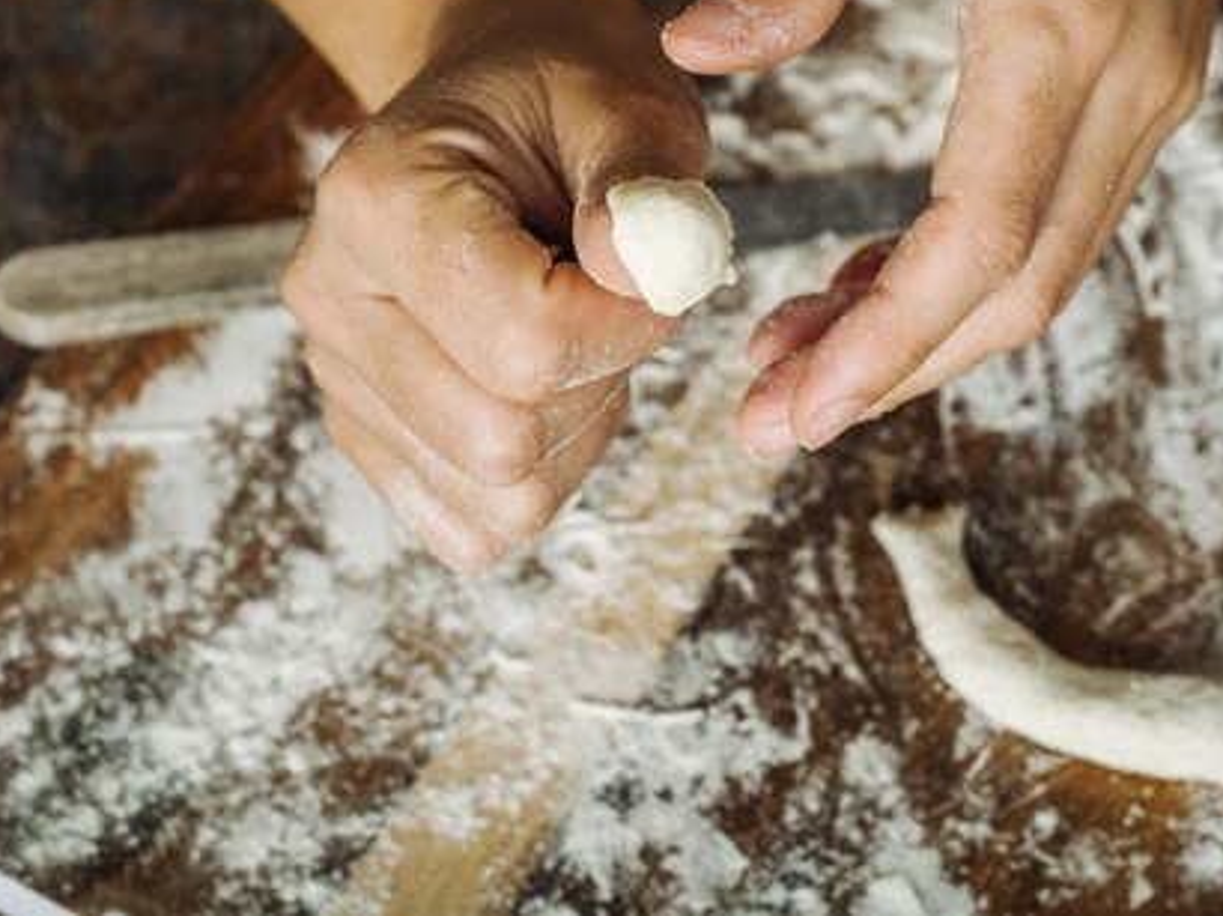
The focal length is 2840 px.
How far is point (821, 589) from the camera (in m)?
0.610
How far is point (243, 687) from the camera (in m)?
0.598
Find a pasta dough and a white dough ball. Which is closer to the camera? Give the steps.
Pasta dough: pixel (1087, 693), depth ≈ 58.6 cm
White dough ball: pixel (672, 240), depth ≈ 49.4 cm
Depths: 49.4 < 58.6
Answer: white dough ball
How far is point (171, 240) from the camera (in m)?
0.642
